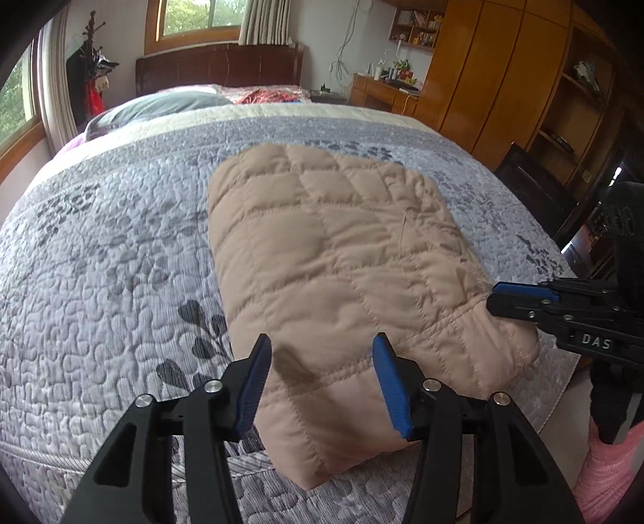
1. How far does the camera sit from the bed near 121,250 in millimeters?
217
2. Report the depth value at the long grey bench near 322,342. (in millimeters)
long grey bench not found
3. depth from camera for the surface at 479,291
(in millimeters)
164
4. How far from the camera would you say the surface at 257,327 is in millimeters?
134
